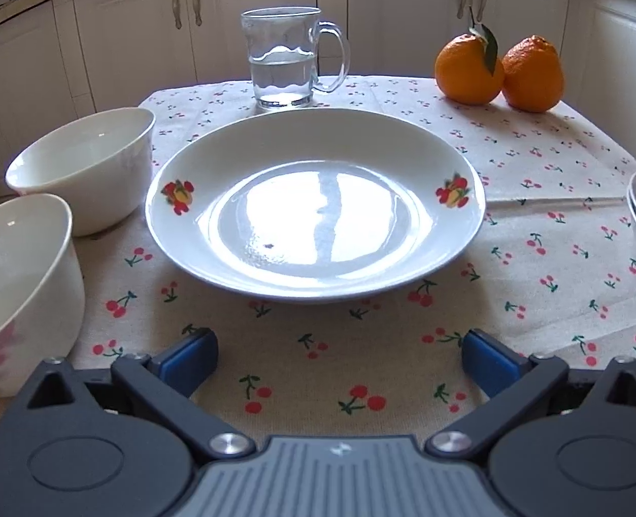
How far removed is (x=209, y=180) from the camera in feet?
0.762

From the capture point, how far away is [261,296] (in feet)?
0.448

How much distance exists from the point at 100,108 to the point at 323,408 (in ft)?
4.196

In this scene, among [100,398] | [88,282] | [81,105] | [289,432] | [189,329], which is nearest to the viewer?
[100,398]

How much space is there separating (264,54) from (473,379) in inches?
12.81

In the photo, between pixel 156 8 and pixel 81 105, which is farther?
pixel 81 105

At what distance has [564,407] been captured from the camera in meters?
0.076

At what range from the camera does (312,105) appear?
1.199 feet

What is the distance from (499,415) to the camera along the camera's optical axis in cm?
6.6

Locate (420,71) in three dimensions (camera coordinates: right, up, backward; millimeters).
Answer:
(314, 584, -1053)

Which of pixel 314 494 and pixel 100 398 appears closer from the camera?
pixel 314 494

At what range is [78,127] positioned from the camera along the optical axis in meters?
0.236

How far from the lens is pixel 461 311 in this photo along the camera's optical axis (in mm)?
168

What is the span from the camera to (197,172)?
0.228 metres

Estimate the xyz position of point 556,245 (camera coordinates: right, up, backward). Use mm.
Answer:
(146, 7, -200)

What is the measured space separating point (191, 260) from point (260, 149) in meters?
0.123

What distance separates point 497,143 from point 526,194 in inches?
3.35

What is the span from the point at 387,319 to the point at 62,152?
252mm

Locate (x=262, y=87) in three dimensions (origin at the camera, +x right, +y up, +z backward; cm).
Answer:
(-5.7, 17.0, -34.8)

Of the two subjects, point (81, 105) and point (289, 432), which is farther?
point (81, 105)

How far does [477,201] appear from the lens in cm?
18.0

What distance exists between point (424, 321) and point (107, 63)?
1.226 metres

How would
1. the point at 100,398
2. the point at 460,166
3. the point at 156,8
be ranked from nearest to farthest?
the point at 100,398 → the point at 460,166 → the point at 156,8
